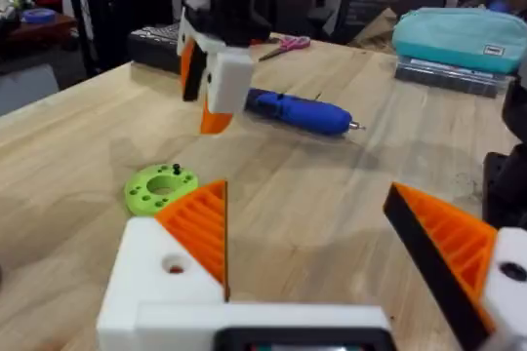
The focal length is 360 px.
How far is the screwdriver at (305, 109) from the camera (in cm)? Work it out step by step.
Physical span ≈ 4.5 cm
Edge pixels: (302, 128), (308, 100)
Span in pixels = √((308 - 302)² + (128 - 100)²) = 29 px
Depth = focal length · physical span / span in pixels = 360 · 4.5 / 29 = 55.9 cm
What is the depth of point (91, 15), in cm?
209.9
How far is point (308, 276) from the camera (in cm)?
34.8
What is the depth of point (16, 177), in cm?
46.2
